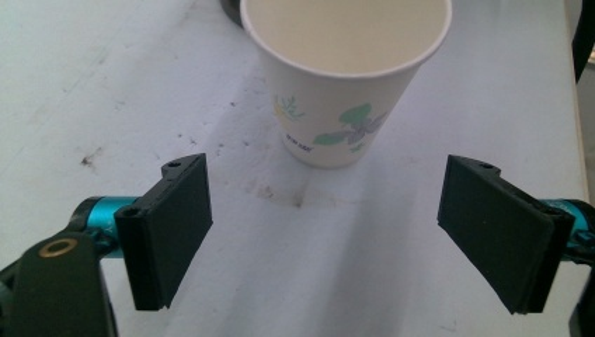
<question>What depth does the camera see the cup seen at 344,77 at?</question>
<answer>approx. 9.0cm</answer>
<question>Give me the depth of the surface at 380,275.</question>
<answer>approx. 14.1cm</answer>
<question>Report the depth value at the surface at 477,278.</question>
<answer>approx. 14.0cm</answer>
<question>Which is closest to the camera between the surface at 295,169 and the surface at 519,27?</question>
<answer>the surface at 295,169</answer>
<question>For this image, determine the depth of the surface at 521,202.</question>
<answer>approx. 7.1cm</answer>
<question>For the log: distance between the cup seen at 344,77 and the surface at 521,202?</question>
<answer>approx. 5.6cm</answer>
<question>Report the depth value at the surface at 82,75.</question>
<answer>approx. 19.6cm</answer>
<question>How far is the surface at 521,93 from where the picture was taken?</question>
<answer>approx. 18.7cm</answer>
